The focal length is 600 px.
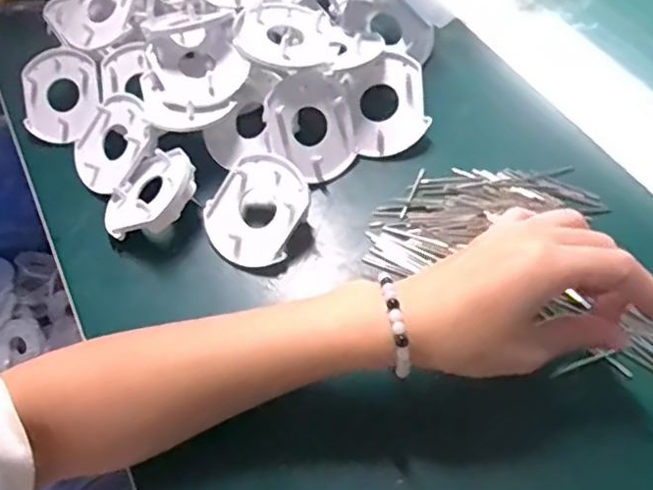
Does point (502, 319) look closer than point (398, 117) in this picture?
Yes

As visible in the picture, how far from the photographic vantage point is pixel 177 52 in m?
0.41

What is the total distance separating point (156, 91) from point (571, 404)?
31.3 cm

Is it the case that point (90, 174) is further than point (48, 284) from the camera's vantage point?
No

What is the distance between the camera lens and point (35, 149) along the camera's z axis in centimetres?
44.2

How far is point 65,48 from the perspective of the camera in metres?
0.44

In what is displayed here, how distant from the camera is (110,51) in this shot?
0.43m

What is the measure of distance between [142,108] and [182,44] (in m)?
0.06

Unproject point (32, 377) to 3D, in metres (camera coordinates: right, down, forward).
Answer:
(-0.148, 0.067, 0.288)

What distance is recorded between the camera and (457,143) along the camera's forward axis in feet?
1.39

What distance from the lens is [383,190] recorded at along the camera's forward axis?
40.0 centimetres

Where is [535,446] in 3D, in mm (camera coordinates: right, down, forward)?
(105, 102, 321)

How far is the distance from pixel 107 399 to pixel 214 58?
0.25 meters

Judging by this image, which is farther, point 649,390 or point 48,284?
point 48,284

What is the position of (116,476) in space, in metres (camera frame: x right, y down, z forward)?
(-0.192, 0.212, 0.531)

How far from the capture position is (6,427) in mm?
260

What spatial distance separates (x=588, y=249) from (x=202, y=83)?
0.26m

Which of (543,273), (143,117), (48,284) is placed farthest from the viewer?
(48,284)

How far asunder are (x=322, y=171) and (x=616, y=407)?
21.5 cm

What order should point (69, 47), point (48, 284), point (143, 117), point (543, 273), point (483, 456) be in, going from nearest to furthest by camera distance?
point (543, 273) → point (483, 456) → point (143, 117) → point (69, 47) → point (48, 284)

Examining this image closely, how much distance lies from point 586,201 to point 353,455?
0.692 ft

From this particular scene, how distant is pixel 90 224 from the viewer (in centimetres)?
40.1

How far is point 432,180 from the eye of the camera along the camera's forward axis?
0.40 metres
